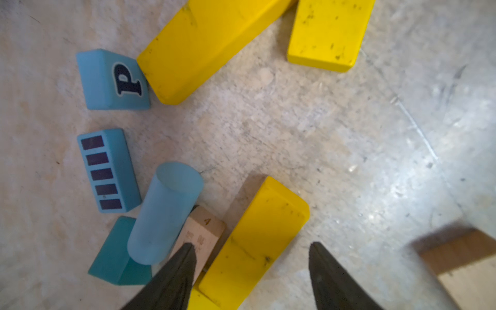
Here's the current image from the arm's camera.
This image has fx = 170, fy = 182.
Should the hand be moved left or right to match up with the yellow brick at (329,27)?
Right, judging by the image.
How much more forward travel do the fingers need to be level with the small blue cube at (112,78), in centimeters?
Something like 4 centimeters.
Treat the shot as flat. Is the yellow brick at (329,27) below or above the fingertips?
The yellow brick at (329,27) appears above the fingertips in the shot.
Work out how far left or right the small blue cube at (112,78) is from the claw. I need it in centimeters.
It comes to 8 centimeters left.
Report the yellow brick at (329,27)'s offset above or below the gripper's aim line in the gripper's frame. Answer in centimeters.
It's 10 centimeters up.
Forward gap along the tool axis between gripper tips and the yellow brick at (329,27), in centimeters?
Close to 3 centimeters.
